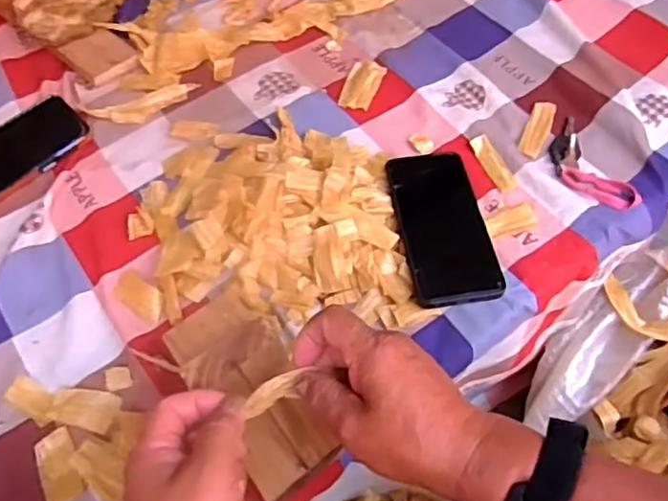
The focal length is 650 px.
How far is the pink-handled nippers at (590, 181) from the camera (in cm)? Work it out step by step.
Opposite edges: (565, 120), (639, 203)
True size across the line of sight ≈ 10.9 cm
Apparent size = √((639 − 565)² + (203 − 120)²) = 111 px
Distance from the camera = focal length × true size / apparent size = 650 × 10.9 / 111 = 63.8 cm
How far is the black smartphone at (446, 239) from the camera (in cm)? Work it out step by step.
Opposite edges: (426, 154), (463, 303)
True size across the line of sight ≈ 14.2 cm
Apparent size = √((463 − 426)² + (303 − 154)²) = 154 px
Distance from the camera = focal length × true size / apparent size = 650 × 14.2 / 154 = 59.9 cm
